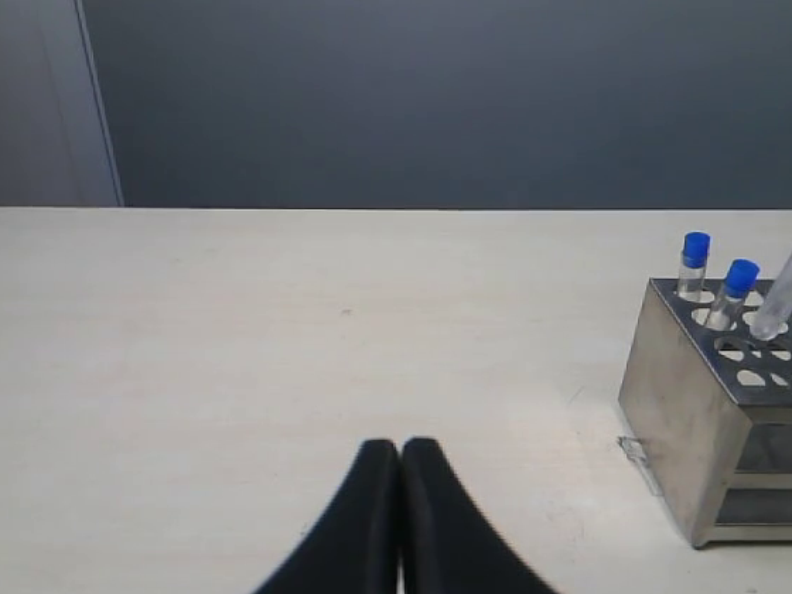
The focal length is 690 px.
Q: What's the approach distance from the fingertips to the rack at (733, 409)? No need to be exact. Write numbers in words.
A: seventeen centimetres
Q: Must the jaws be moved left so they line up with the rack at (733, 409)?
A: no
